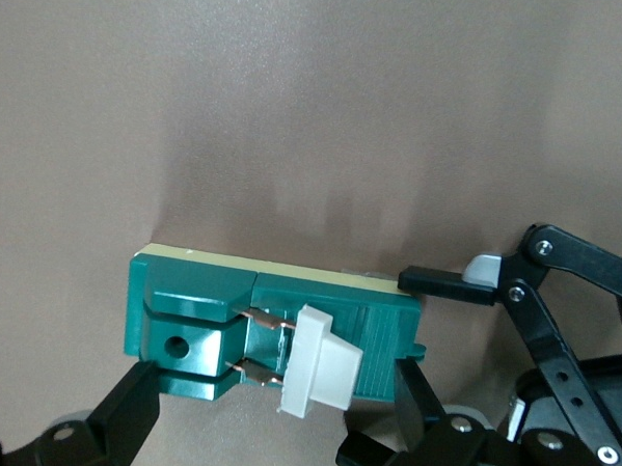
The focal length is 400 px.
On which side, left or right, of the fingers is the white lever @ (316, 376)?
Going by the photo, right.
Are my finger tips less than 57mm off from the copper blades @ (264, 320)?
yes
